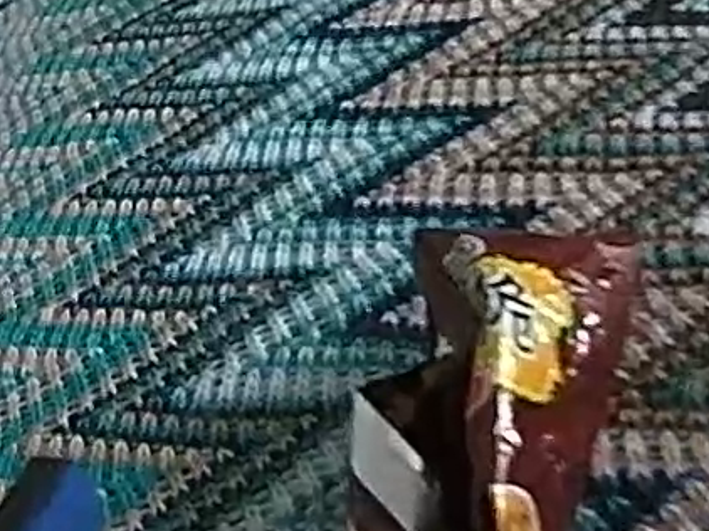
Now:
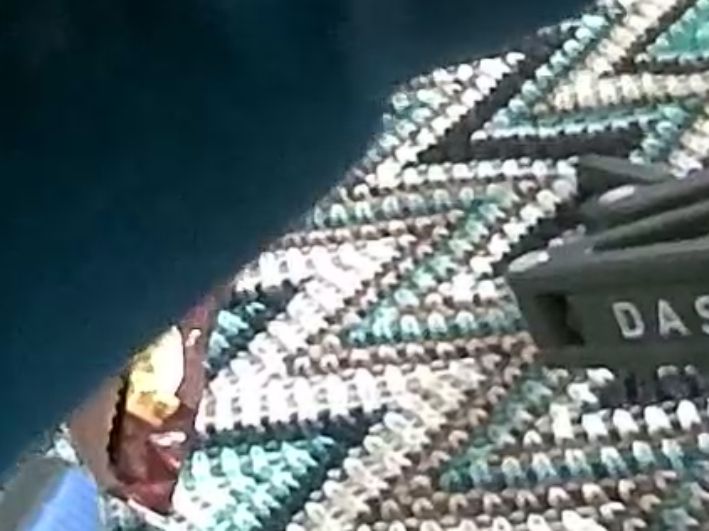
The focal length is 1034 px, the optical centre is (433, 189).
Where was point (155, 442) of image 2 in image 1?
out of view
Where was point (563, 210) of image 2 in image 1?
out of view
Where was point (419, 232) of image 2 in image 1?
out of view
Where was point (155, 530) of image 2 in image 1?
out of view
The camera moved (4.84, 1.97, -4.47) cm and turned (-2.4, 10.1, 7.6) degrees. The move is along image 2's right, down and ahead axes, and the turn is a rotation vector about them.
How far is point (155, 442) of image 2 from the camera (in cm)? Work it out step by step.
In image 1: out of view, so can't triangulate
Depth by eye ≈ 20.1 cm
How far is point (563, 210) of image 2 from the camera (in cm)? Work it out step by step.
In image 1: out of view, so can't triangulate
Depth by eye ≈ 23.3 cm
